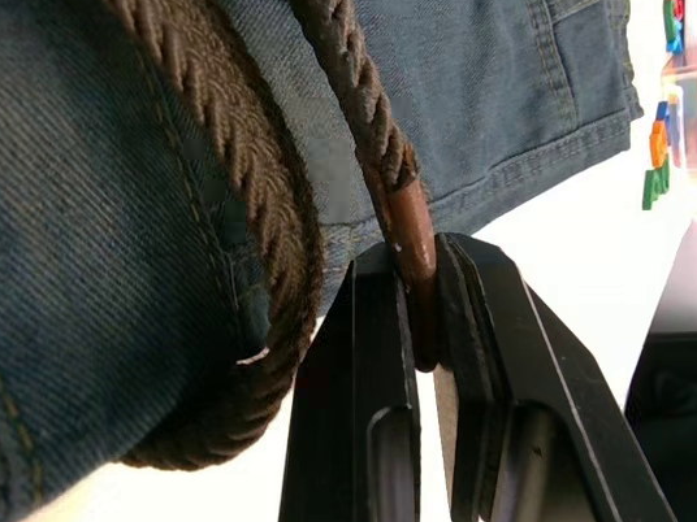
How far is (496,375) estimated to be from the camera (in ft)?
0.205

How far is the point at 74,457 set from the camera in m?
0.075

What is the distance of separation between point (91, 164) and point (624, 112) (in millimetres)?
268

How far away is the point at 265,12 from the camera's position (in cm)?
10.6

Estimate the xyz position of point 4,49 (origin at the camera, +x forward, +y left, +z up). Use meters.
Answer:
(0.071, 0.047, 0.029)

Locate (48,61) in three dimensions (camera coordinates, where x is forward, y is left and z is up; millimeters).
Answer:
(74, 43, 29)

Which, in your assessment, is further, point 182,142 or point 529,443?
point 182,142

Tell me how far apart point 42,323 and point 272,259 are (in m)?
0.034

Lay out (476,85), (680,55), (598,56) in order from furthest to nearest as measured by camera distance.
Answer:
(680,55)
(598,56)
(476,85)

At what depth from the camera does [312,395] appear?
0.062 metres

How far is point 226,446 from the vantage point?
87 millimetres

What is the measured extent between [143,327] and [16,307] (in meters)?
0.018

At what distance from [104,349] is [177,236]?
0.021 meters

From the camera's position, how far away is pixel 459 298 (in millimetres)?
74

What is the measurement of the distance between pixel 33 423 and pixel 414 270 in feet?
0.183

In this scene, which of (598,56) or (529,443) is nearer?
(529,443)

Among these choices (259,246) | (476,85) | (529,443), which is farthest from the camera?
(476,85)

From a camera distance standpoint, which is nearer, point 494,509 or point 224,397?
point 494,509

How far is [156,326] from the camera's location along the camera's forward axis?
0.278ft

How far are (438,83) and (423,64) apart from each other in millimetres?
10

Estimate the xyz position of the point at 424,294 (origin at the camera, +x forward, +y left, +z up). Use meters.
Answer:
(0.078, -0.011, -0.005)

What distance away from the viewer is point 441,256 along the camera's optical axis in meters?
0.082

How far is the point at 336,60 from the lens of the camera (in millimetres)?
73
